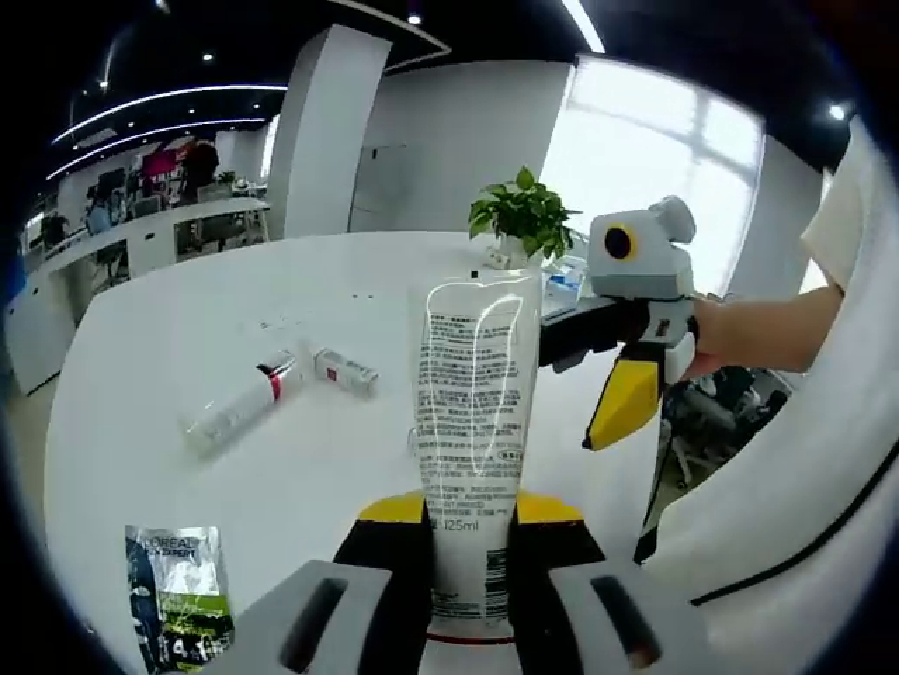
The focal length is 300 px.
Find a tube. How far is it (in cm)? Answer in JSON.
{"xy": [475, 369], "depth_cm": 10.6}
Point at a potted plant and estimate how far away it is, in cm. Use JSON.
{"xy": [526, 214], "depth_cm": 86.4}
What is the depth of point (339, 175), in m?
2.15
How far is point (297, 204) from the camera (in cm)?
201.7
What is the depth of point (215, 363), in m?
0.31
